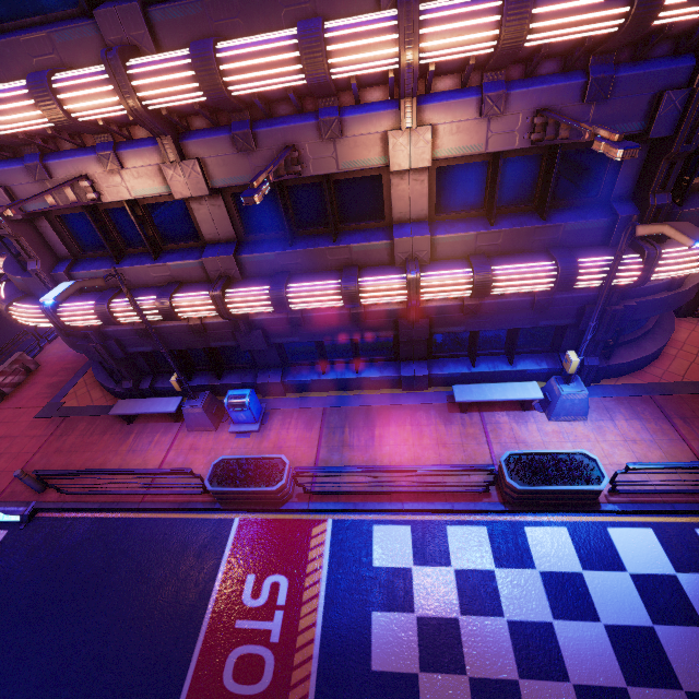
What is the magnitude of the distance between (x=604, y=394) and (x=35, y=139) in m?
16.0

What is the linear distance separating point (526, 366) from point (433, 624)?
756 cm

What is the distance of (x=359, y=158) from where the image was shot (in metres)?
7.49

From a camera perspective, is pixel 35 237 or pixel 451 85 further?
pixel 35 237

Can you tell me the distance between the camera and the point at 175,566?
348 inches

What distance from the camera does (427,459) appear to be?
9.91m

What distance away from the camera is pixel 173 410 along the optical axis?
11719mm

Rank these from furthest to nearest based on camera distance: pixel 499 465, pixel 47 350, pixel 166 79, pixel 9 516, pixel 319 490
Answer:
1. pixel 47 350
2. pixel 9 516
3. pixel 319 490
4. pixel 499 465
5. pixel 166 79

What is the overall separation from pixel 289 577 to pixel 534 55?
11668 mm

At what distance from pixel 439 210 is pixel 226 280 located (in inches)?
227

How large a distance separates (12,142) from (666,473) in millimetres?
16069

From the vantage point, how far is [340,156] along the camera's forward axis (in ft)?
24.6

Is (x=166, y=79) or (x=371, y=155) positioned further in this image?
(x=371, y=155)

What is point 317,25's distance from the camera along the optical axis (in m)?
5.51

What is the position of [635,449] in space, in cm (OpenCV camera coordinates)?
(761, 266, 931)

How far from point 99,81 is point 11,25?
278 centimetres

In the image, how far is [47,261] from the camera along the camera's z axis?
970 centimetres

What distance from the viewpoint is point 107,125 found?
7.31m

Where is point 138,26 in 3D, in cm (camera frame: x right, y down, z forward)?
(-376, -574, 622)

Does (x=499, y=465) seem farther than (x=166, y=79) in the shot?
Yes

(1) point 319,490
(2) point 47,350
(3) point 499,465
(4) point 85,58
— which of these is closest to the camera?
(4) point 85,58

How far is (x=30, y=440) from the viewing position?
12.6 meters

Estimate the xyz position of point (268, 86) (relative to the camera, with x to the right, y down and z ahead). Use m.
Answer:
(-1.45, -4.69, 6.24)
